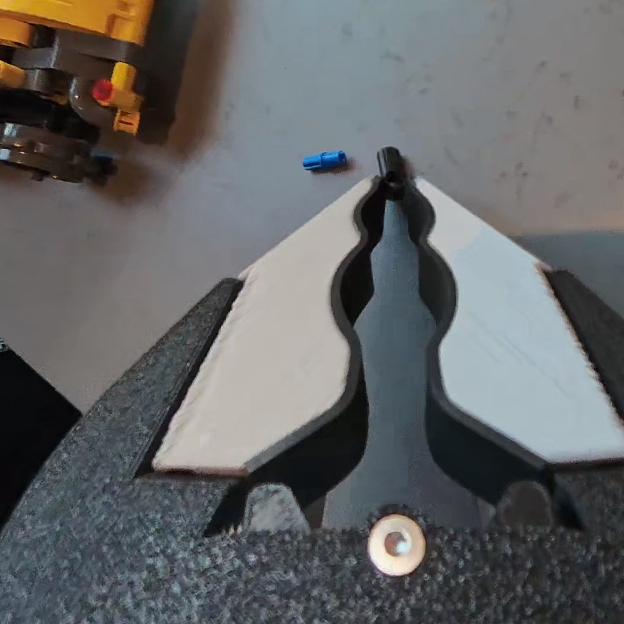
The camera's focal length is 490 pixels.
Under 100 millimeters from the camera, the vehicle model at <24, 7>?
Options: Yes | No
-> No
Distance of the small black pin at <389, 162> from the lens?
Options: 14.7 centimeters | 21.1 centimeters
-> 14.7 centimeters
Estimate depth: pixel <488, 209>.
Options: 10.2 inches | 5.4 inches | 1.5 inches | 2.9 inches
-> 5.4 inches
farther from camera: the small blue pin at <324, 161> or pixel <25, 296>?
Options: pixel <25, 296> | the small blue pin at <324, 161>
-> pixel <25, 296>
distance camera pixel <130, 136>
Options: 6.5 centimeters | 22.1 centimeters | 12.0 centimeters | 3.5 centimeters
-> 22.1 centimeters
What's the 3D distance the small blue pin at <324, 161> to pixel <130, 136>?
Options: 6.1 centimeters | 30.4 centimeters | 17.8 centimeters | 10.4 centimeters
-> 10.4 centimeters
